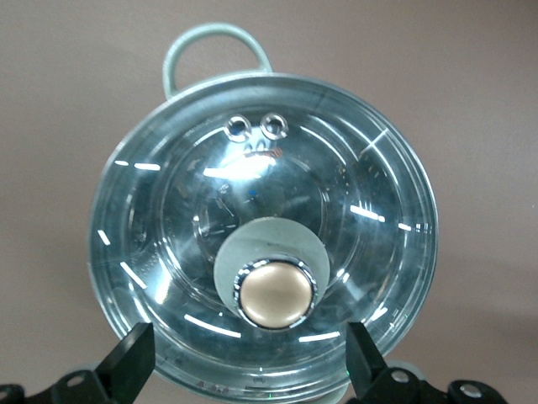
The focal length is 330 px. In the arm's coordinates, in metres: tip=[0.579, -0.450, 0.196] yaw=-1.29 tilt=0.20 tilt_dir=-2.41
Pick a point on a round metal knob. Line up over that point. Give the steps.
Round metal knob: at (275, 291)
Going straight down, the gripper lands at: (250, 315)
Offset right in the picture: about 0.013 m
Offset up in the picture: about 0.013 m
Picture right, in the arm's axes = (cos(yaw), sin(yaw)) = (cos(-1.29), sin(-1.29)) = (0.277, -0.961)
Picture up, in the arm's axes = (-sin(yaw), cos(yaw)) = (0.961, 0.277)
Move = offset right * picture right + offset up * picture up = 0.013 * (0.277, -0.961) + 0.013 * (0.961, 0.277) = (0.016, -0.009) m
New position = tip + move = (0.579, -0.450) + (0.016, -0.009) = (0.595, -0.459) m
Length of the move = sqrt(0.016^2 + (-0.009)^2) = 0.018 m
Lined up before the move (within 0.02 m)? 0.018 < 0.02, so yes
